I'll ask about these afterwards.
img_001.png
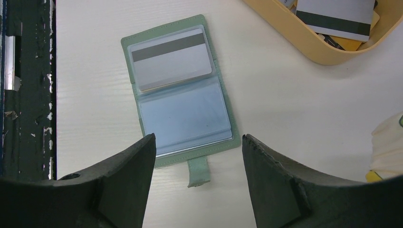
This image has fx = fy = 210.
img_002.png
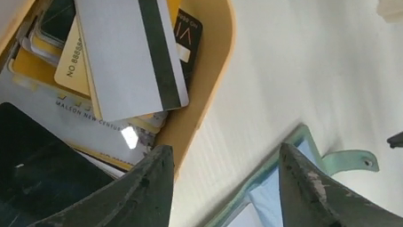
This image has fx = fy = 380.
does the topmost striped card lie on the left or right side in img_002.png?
left

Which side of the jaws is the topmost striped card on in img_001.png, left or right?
right

